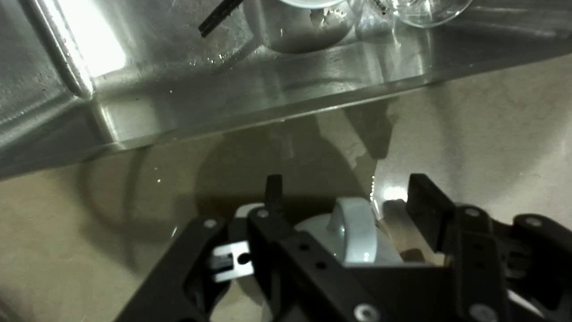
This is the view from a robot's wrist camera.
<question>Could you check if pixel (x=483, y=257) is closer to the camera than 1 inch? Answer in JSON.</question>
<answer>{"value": false}</answer>
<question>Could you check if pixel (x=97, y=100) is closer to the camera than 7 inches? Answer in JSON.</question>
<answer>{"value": false}</answer>
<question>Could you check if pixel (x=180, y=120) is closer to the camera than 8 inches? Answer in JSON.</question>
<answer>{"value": false}</answer>
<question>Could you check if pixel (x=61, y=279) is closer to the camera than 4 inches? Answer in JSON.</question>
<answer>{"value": false}</answer>
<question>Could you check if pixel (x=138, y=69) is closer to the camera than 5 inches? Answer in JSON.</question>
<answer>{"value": false}</answer>
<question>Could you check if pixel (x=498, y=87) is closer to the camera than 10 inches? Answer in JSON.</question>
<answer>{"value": true}</answer>
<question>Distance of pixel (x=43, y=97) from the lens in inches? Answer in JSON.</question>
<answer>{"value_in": 11.3}</answer>
